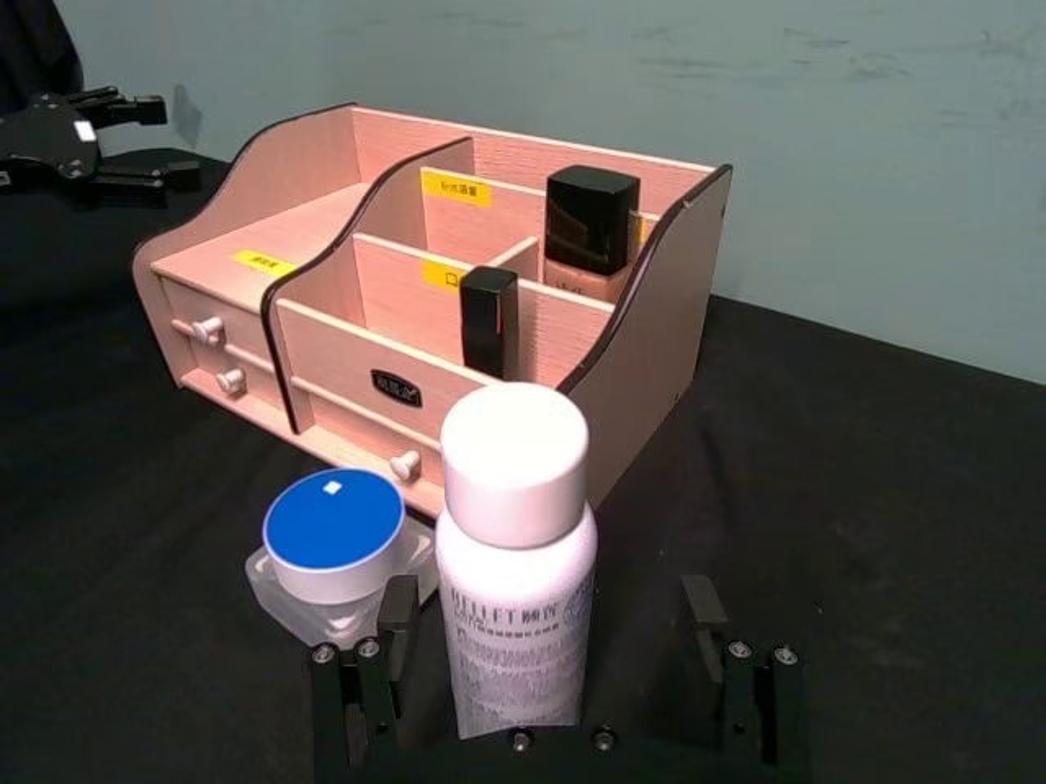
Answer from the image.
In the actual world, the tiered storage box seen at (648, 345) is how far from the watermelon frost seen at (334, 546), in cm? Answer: Around 16.6 centimeters.
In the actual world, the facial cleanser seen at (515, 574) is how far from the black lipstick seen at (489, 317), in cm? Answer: Around 13.2 centimeters.
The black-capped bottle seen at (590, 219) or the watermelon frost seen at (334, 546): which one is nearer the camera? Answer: I'd say the watermelon frost.
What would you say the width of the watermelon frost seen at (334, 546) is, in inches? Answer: Best guess: 2.0 inches.
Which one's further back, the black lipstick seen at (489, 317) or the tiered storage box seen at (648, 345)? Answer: The tiered storage box, by depth.
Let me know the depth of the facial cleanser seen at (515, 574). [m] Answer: Approximately 0.155 meters.
